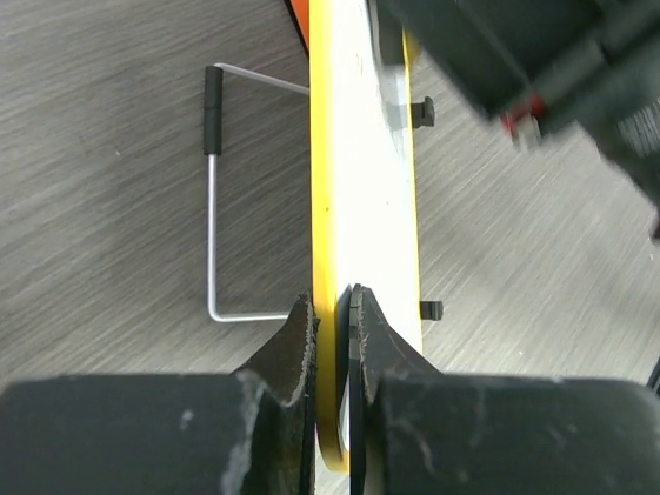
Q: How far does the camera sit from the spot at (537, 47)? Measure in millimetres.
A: 181 mm
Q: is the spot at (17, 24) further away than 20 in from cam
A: no
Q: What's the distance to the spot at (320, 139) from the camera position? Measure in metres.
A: 0.131 m
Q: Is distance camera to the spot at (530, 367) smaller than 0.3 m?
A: no
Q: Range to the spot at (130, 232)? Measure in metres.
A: 0.254 m
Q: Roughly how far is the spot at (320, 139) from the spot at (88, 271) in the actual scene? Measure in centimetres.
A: 17.0 cm
